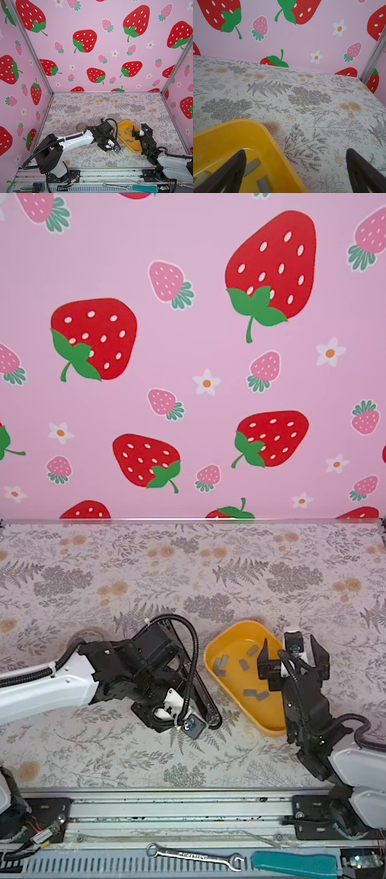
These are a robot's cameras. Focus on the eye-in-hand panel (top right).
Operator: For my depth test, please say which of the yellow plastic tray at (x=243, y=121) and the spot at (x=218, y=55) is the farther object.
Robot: spot at (x=218, y=55)
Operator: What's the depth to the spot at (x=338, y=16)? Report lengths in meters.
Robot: 0.433
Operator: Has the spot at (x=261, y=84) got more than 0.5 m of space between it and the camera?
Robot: No.
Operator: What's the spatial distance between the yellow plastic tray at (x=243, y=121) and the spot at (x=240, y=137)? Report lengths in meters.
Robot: 0.032
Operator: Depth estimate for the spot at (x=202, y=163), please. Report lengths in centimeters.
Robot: 18.4
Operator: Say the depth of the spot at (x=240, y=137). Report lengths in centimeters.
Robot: 19.8
